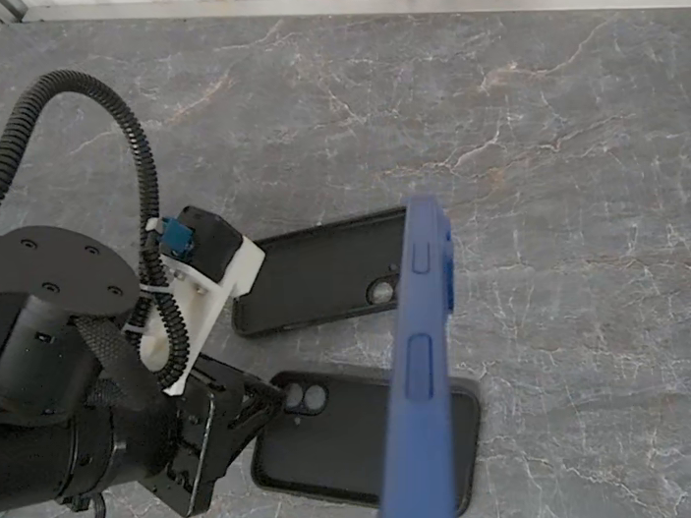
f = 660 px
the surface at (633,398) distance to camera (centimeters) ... 37.8
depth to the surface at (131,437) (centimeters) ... 35.7
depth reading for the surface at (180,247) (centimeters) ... 37.3
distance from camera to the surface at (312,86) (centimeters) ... 59.0
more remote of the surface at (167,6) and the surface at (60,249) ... surface at (167,6)
